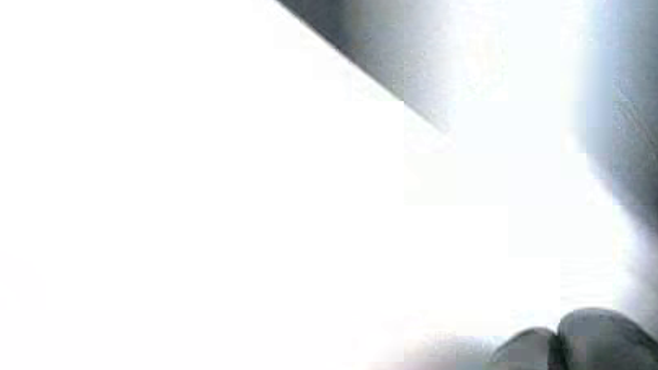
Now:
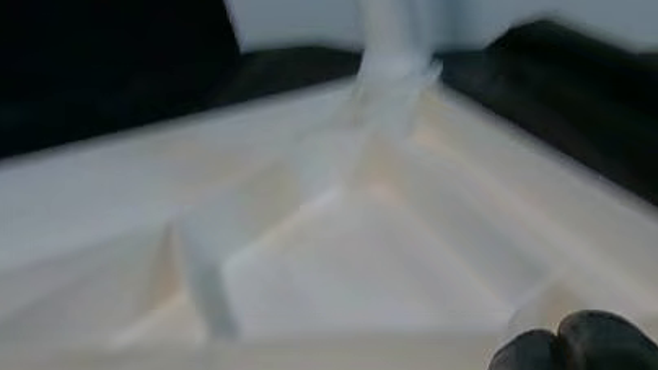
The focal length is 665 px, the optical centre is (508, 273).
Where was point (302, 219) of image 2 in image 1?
out of view
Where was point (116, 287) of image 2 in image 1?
out of view
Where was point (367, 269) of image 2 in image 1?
out of view
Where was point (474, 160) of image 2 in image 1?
out of view
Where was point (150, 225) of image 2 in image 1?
out of view
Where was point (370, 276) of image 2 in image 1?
out of view
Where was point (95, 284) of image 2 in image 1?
out of view
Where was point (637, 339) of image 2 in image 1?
on the gripper
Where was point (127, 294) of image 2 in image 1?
out of view
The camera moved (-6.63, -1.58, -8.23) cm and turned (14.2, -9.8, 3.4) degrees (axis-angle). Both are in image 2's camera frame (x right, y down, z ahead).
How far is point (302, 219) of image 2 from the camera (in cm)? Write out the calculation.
Same point in image 1: out of view, so can't triangulate
Depth by eye ≈ 32.8 cm
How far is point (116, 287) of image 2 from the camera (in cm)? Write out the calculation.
Same point in image 1: out of view, so can't triangulate
Depth by eye ≈ 25.7 cm
